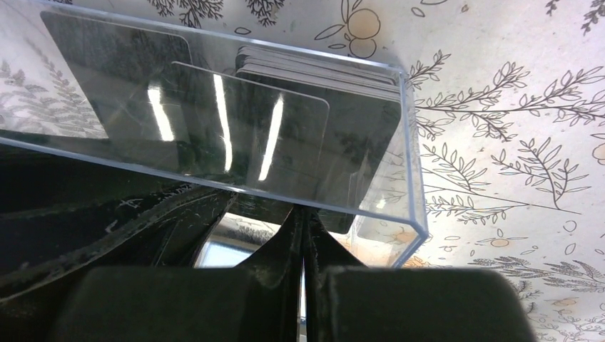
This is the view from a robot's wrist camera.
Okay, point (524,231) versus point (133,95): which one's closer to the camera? Closer: point (133,95)
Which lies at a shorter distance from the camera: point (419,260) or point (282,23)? The nearer one is point (282,23).
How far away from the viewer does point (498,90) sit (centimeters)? The camera is 10.5 cm from point (498,90).
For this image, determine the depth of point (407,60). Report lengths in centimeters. That's 10.3 cm.
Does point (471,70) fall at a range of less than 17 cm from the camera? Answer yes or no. Yes
